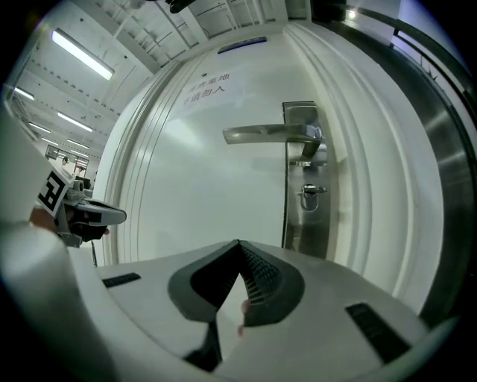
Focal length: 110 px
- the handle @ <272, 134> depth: 13.8 centimetres
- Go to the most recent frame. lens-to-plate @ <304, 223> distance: 15.6 centimetres
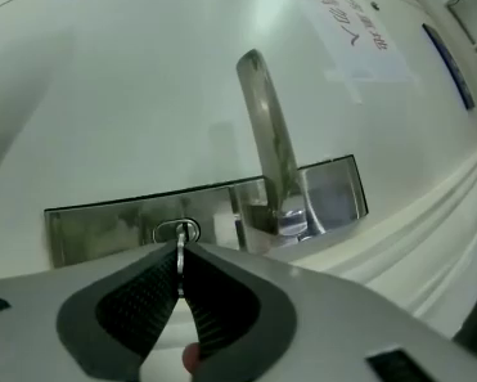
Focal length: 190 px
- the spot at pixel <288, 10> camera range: 23.5 centimetres
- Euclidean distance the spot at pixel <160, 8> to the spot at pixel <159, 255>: 30.2 centimetres
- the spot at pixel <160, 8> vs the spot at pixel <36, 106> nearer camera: the spot at pixel <36, 106>
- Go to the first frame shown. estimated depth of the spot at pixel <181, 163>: 27.5 centimetres
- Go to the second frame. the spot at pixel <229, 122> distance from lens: 19.6 centimetres
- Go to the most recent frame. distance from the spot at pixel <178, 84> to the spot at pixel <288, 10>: 23.1 centimetres
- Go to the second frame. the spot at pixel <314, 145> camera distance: 22.3 centimetres
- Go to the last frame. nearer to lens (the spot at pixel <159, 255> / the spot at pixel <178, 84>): the spot at pixel <159, 255>
